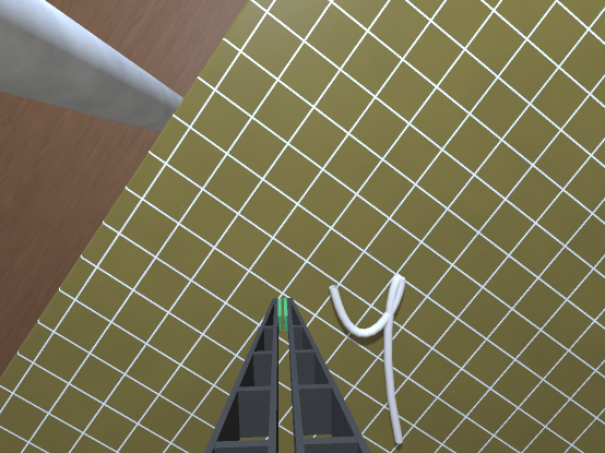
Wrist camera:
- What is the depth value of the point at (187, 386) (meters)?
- ~0.247 m
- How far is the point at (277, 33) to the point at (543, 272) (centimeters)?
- ~24.8 cm
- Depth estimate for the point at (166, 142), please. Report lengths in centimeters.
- ~21.4 cm
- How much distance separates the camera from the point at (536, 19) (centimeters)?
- ~21.9 cm
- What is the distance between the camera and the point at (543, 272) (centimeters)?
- ~25.2 cm
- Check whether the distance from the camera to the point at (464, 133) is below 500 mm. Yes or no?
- yes
